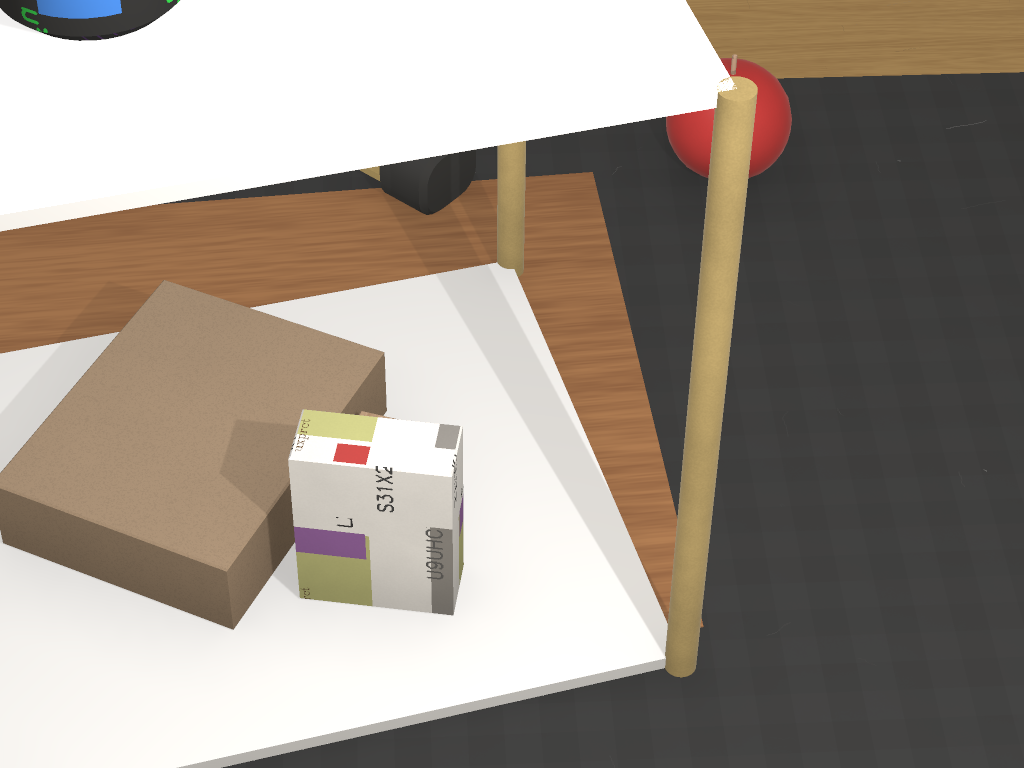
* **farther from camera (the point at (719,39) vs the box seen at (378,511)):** The point at (719,39)
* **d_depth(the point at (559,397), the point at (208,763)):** 139 millimetres
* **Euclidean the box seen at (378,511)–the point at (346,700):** 75 millimetres
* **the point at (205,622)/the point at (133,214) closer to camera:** The point at (205,622)
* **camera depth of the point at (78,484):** 914 millimetres
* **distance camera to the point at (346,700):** 885 millimetres
